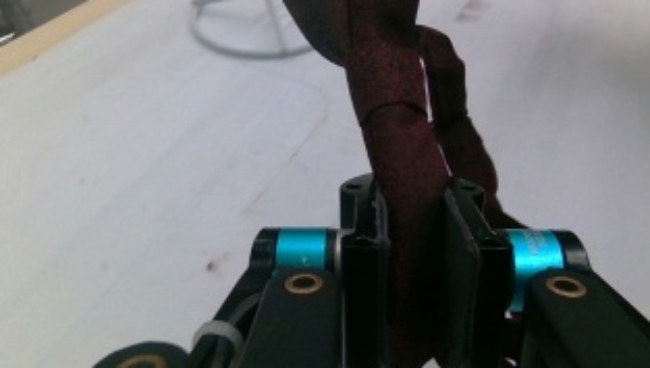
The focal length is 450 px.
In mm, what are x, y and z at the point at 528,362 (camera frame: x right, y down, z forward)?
(32, 28, 68)

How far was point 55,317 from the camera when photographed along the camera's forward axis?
0.239m

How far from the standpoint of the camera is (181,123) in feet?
1.093

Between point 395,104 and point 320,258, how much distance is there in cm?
3.3

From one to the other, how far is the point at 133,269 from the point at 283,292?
213 millimetres

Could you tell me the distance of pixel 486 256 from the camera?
66mm

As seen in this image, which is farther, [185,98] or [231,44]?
[231,44]

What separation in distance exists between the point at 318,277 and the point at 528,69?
0.368 metres

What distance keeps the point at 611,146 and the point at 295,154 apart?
0.229 meters

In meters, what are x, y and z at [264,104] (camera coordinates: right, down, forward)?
(-0.044, -0.059, 0.346)

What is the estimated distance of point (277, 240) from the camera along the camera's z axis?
0.089 m

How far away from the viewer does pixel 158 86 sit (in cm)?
36.2

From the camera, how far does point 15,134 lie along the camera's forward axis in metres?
0.329

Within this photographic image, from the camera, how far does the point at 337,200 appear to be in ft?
0.933

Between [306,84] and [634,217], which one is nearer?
[634,217]

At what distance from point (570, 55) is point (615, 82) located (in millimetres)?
47

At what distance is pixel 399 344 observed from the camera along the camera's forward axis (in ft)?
0.287

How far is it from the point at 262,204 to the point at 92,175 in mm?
114

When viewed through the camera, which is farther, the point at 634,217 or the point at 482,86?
the point at 482,86

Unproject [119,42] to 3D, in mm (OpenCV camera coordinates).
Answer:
(-174, -121, 402)

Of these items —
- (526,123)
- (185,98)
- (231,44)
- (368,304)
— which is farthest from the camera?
(231,44)

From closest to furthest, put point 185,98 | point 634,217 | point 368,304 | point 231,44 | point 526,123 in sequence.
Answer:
1. point 368,304
2. point 634,217
3. point 526,123
4. point 185,98
5. point 231,44

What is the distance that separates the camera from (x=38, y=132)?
0.330 metres
